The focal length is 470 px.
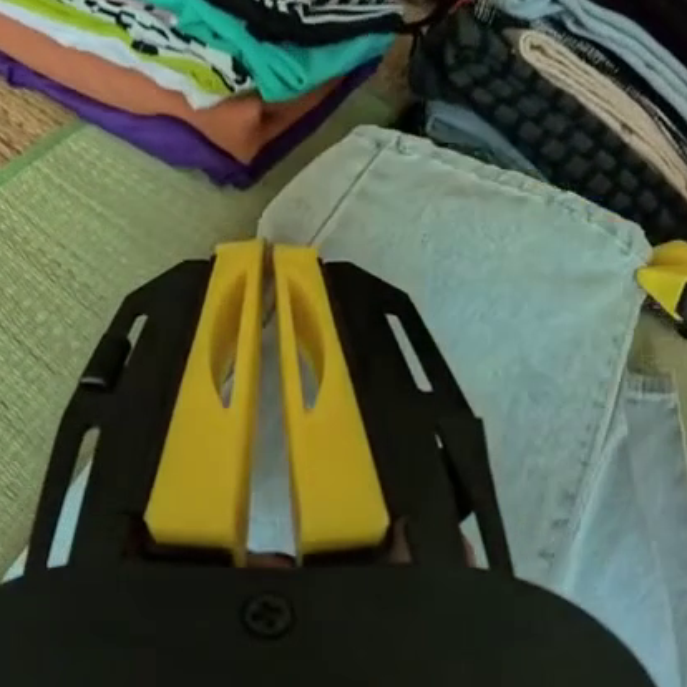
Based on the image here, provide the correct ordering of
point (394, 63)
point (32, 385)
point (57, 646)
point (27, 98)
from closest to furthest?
point (57, 646)
point (32, 385)
point (27, 98)
point (394, 63)

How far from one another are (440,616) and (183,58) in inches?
16.90

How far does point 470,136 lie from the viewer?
50.6cm

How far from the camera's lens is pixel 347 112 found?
590 mm

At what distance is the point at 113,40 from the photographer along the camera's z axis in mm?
346

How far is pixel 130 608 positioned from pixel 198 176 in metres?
0.465

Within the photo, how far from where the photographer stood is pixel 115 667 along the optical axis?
44 millimetres

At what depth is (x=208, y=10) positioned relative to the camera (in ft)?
1.032

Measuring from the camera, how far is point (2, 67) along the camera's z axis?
0.395m

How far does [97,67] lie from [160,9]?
93 millimetres

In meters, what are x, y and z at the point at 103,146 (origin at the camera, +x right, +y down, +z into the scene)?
(-0.252, -0.204, 0.421)

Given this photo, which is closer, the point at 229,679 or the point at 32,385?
the point at 229,679

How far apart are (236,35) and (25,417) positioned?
1.158ft

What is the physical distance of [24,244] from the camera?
34.7cm

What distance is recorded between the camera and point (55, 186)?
1.248 ft

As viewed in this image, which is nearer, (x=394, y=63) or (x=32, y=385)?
(x=32, y=385)

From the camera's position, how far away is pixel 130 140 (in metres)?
0.424

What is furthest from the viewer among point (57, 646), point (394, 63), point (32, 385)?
point (394, 63)

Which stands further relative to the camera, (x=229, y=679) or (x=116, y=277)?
(x=116, y=277)

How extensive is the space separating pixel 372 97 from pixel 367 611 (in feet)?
2.264

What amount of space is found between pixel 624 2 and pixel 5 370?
660 millimetres

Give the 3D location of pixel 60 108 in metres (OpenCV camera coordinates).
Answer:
(-0.320, -0.262, 0.422)

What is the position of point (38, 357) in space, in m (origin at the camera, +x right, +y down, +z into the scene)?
(-0.236, 0.018, 0.317)
